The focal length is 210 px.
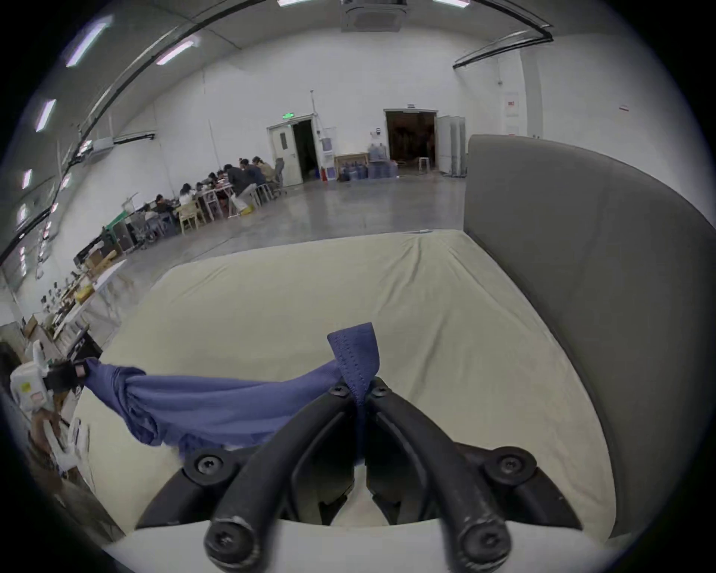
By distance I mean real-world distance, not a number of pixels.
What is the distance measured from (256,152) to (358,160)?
323.5 cm

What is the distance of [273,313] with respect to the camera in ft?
2.218

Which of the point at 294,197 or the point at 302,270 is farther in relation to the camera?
the point at 294,197

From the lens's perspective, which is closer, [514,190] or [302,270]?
[514,190]

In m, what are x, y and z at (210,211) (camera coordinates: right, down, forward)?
(-3.671, -1.869, 4.227)

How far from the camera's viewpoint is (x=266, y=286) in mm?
812

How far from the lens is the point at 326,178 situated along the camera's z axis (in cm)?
584.8

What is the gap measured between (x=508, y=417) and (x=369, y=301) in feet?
1.671

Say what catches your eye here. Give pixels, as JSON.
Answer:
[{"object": "grey headboard", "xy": [581, 239]}]

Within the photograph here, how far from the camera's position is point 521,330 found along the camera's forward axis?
0.488 metres

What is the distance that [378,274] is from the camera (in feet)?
2.606

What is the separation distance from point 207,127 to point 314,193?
477.7cm

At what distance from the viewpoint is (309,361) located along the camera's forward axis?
516 mm

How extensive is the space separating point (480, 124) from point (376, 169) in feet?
13.463

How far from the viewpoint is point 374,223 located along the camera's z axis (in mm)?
2641

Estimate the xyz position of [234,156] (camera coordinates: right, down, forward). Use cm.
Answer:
(-393.3, -414.0, 520.0)

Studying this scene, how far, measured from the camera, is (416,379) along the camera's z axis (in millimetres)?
443

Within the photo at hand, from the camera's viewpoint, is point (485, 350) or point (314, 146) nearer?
point (485, 350)
